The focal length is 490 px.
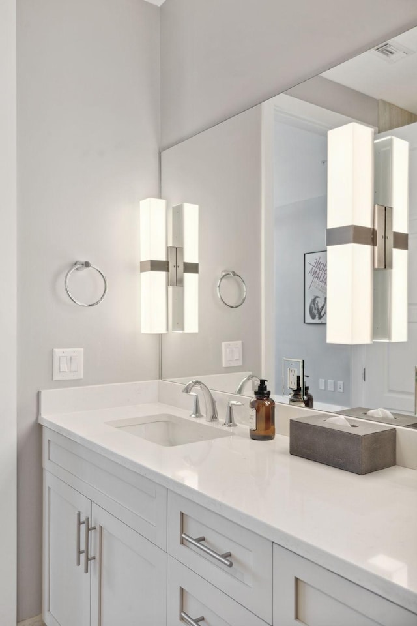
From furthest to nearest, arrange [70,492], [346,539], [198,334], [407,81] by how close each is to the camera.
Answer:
[198,334], [70,492], [407,81], [346,539]

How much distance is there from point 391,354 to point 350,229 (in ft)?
1.17

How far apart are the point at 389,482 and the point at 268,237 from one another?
34.3 inches

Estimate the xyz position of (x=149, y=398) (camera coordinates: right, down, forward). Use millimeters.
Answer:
(-263, 383, 2211)

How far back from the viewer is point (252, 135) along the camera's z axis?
1762mm

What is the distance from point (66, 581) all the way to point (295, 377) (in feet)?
3.52

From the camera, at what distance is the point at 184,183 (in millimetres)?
2121

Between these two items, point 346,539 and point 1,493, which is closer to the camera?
point 346,539

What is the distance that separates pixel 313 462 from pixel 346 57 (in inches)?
45.6

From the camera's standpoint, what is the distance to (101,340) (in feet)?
6.82

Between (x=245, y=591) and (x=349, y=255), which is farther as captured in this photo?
(x=349, y=255)

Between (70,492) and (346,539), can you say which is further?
(70,492)

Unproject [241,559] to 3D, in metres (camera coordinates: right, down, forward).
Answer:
(0.06, 0.48, 0.97)

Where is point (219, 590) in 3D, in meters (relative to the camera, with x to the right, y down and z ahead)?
(0.02, 0.57, 1.02)

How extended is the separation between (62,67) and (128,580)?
1.87m

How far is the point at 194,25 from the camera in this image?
6.81 ft

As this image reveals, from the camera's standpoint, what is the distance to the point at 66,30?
2002 millimetres

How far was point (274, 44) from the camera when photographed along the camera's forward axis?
1.70m

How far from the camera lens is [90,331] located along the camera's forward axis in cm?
205

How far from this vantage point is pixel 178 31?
217 centimetres

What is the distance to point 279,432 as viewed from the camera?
1590 millimetres

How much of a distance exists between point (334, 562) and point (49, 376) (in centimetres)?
144

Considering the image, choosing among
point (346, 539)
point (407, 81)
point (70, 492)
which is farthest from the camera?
point (70, 492)
